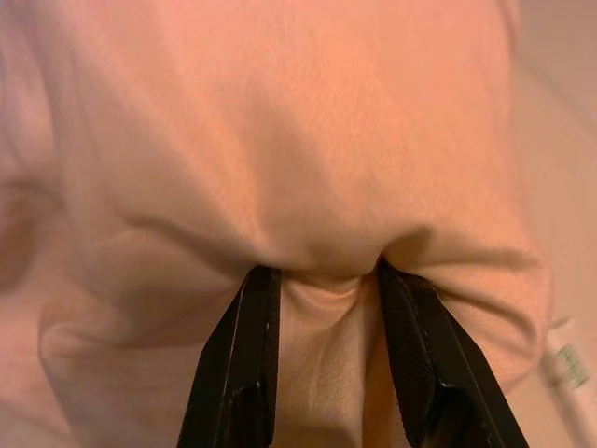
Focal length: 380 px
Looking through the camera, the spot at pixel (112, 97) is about 7.6 cm away.
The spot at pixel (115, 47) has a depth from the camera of 7.6 cm.
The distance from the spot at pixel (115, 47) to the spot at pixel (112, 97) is 1.0 cm.
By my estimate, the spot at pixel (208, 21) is 7.8 cm from the camera.
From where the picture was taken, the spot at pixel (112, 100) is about 7.6 cm away.
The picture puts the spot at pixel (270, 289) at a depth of 8.5 cm.
